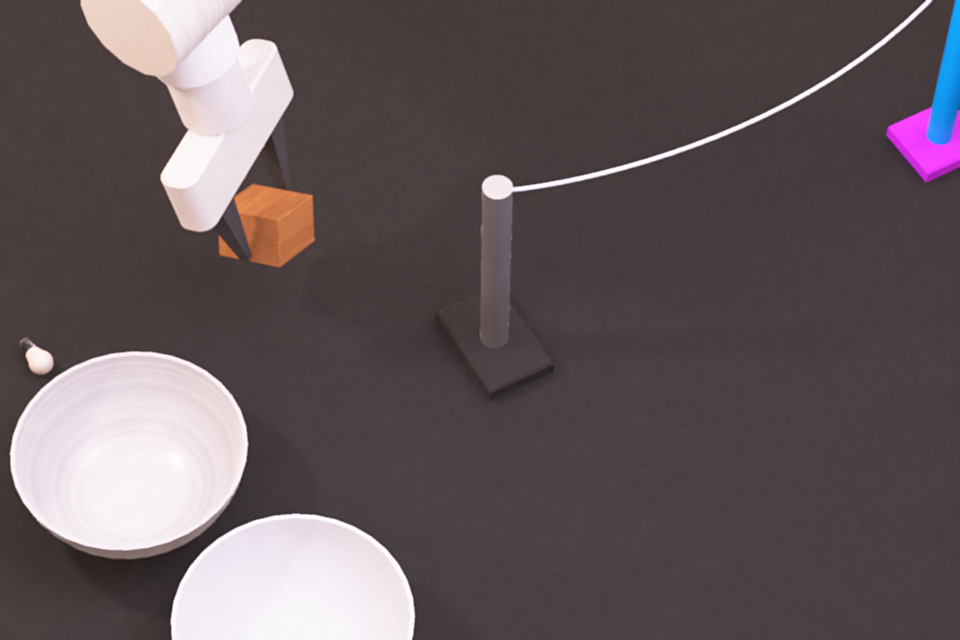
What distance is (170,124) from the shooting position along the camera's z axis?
2.375 m

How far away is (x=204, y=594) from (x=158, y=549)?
0.160 ft

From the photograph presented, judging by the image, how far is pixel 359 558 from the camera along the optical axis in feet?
6.803

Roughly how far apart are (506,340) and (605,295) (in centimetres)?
10.4

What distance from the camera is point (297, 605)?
2089 mm

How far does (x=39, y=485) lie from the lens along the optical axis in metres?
2.119

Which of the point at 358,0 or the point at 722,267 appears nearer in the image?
the point at 722,267

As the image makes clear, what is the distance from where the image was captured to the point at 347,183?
233.8cm

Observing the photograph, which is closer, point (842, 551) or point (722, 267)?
point (842, 551)

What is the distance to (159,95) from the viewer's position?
94.26 inches

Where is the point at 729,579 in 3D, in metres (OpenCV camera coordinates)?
(0.194, 0.201, 2.112)

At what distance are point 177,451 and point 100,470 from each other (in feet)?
0.205

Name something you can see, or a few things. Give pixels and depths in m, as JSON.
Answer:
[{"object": "bulb", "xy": [36, 357], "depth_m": 2.205}, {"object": "block", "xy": [273, 224], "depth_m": 2.152}]

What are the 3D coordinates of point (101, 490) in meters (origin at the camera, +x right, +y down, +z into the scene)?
(-0.299, 0.135, 2.150)

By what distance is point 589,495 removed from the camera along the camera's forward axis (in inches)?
84.86

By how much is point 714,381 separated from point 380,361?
0.273m

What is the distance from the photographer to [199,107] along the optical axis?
2.046m

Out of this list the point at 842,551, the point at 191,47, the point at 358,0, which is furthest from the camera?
the point at 358,0
